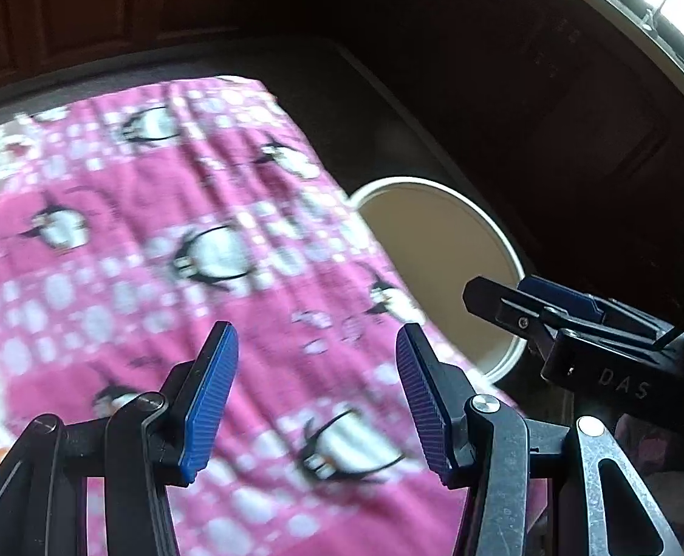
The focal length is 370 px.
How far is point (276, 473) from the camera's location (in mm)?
181

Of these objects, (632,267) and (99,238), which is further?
(632,267)

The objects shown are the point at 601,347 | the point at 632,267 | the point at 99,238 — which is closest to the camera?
the point at 601,347

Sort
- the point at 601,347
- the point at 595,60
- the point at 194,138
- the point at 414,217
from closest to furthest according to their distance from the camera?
the point at 601,347 → the point at 194,138 → the point at 414,217 → the point at 595,60

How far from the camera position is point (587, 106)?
739 millimetres

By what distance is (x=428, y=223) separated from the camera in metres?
0.51

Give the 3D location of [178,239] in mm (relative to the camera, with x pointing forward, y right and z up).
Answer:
(229, -107, 24)

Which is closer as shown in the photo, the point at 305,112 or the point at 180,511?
the point at 180,511

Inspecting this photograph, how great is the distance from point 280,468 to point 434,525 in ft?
0.29

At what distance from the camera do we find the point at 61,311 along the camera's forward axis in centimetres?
18.0

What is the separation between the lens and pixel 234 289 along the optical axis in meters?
0.23

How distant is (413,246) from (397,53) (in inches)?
38.60

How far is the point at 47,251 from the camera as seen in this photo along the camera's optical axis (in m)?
0.19

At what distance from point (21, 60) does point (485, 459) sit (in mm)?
1346

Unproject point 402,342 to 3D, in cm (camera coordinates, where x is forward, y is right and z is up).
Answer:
(12.0, 2.0, -2.1)

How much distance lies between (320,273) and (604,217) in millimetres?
939

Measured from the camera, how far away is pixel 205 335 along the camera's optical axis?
8.13 inches

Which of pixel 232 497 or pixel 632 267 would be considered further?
pixel 632 267

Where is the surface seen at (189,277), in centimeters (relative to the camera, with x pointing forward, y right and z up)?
(22.0, -9.4, -0.1)

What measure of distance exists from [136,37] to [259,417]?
1256 mm

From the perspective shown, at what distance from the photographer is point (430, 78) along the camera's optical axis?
110.8cm

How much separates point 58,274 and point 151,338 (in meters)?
0.08

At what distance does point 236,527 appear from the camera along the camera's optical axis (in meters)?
0.16
